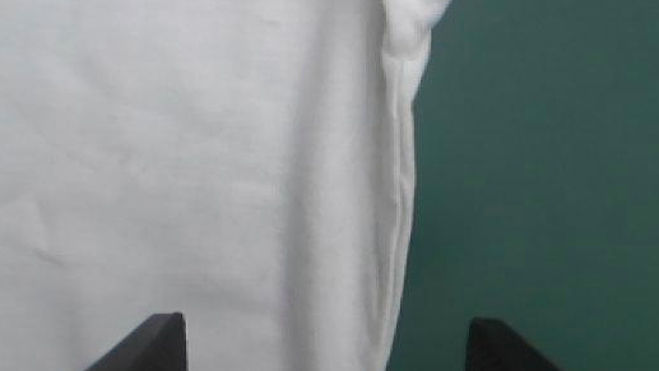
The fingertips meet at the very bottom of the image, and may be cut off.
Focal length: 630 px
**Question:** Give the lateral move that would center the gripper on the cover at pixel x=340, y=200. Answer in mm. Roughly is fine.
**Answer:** right 5

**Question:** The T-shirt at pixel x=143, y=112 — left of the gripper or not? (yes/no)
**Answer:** Yes.

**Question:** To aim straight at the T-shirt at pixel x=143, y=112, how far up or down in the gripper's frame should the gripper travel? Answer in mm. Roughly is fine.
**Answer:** up 31

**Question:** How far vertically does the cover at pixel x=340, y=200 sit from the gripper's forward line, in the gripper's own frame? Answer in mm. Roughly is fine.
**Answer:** up 5

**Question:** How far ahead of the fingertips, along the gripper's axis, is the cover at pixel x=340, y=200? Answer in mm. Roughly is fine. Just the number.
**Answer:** 73

